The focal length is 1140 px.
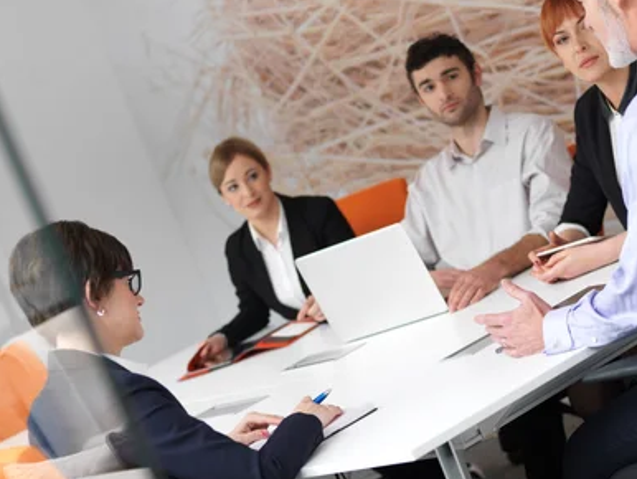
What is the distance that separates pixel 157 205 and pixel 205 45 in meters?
1.04

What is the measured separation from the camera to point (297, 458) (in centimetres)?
195

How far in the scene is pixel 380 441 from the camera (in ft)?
6.26

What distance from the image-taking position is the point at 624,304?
2.00 metres

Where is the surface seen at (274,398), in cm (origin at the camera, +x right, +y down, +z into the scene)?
(-10, 37, 265)

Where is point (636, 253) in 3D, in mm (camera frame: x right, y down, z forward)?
(551, 24, 1955)

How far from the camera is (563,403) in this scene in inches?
128

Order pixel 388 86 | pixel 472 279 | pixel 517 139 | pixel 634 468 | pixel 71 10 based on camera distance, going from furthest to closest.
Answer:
pixel 71 10 > pixel 388 86 > pixel 517 139 > pixel 472 279 > pixel 634 468

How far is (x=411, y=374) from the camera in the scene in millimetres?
2357

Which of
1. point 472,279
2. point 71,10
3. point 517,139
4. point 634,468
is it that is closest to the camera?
point 634,468

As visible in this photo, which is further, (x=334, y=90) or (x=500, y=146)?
(x=334, y=90)

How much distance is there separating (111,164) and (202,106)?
2.19ft

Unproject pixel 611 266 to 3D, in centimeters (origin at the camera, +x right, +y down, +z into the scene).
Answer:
(70, 6, 269)

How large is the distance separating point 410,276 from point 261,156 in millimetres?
1106

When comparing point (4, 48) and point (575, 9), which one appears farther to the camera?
point (4, 48)

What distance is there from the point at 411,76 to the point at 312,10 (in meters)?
2.11

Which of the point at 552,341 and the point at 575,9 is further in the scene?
the point at 575,9

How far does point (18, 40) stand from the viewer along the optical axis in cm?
640

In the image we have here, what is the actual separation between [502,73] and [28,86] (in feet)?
9.14

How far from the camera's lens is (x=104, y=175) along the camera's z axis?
660 cm

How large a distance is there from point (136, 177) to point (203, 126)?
0.57m

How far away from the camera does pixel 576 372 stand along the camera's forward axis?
6.86 ft

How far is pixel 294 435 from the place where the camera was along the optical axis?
199 centimetres
